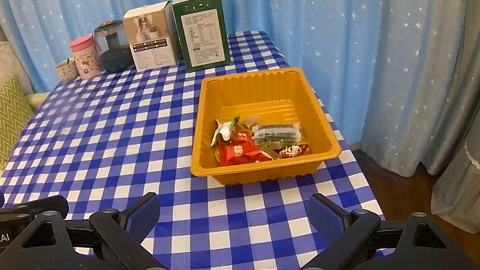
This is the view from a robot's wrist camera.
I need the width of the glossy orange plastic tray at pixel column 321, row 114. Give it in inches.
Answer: Around 8.5 inches, I'd say.
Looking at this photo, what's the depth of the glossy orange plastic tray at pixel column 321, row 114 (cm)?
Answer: That's 42.4 centimetres.
